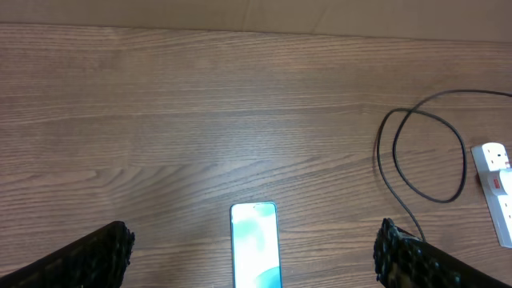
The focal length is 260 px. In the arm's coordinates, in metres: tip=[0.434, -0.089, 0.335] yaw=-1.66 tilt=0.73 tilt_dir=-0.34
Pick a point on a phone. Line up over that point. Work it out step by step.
Phone: pixel (254, 236)
Where the gripper would land: (209, 216)
Offset right in the picture ~ 0.074 m
Offset up in the picture ~ -0.031 m
Picture right, in the arm's axes = (cos(yaw), sin(yaw)) = (cos(-1.66), sin(-1.66)) = (-0.089, -0.996)
Picture up, in the arm's axes = (-sin(yaw), cos(yaw)) = (0.996, -0.089)
Move = offset right * picture right + offset up * picture up = 0.074 * (-0.089, -0.996) + (-0.031) * (0.996, -0.089) = (-0.037, -0.071) m
Target = tip + move = (0.434, -0.089) + (-0.037, -0.071) = (0.397, -0.160) m
Length of the move = sqrt((-0.037)**2 + (-0.071)**2) = 0.080 m
Already lined up (within 0.02 m)? 0.080 >= 0.02, so no
